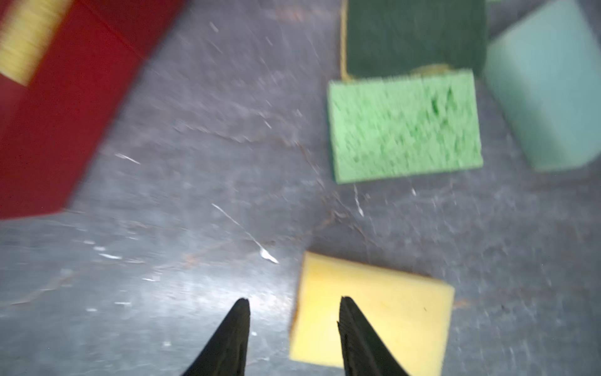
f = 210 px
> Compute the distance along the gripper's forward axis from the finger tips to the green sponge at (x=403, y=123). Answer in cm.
10.4 centimeters in the pointing direction.
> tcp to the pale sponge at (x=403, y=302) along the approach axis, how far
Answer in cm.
Roughly 4.2 centimeters ahead of the tips.
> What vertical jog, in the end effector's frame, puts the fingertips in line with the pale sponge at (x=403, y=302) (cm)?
You'd move 5.2 centimeters down.
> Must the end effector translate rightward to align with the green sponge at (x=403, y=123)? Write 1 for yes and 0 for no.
1
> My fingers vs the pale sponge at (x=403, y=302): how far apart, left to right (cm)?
Close to 8.0 centimeters right.
